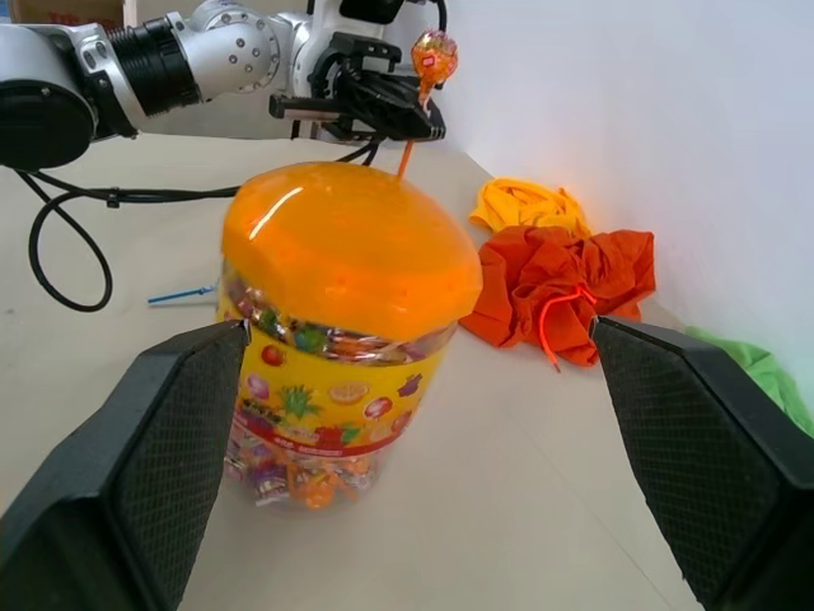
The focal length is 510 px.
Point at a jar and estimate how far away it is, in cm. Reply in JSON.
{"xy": [351, 274], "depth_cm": 22.7}
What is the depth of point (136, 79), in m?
0.306
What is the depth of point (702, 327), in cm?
67.3
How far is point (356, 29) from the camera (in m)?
0.323
